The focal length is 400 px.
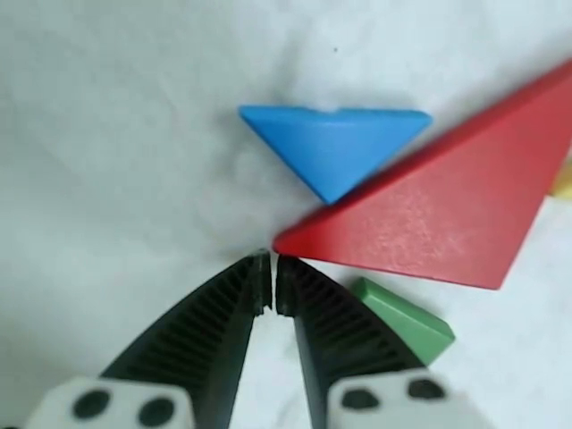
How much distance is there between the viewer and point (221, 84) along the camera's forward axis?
0.104m

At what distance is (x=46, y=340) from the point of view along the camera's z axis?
0.438 feet

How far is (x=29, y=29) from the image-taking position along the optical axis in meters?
0.098

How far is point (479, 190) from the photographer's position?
10.8 centimetres

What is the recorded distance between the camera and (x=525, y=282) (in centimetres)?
13.0

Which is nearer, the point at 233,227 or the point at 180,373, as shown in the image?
the point at 180,373

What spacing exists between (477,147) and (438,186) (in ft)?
0.044

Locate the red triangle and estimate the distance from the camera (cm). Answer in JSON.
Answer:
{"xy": [438, 219], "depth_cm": 11.1}

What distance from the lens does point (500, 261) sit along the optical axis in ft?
0.382

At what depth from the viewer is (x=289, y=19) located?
0.099m

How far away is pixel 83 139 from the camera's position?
109 mm

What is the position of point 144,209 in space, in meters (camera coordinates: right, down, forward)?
(-0.043, -0.002, 0.117)

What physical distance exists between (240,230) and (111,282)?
0.045m

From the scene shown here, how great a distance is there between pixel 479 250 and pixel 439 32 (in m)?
0.060

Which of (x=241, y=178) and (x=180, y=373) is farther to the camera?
(x=241, y=178)

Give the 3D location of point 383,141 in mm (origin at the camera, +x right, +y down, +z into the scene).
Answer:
(23, -19, 102)

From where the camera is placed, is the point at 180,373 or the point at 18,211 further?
the point at 18,211

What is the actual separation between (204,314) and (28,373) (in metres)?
0.085
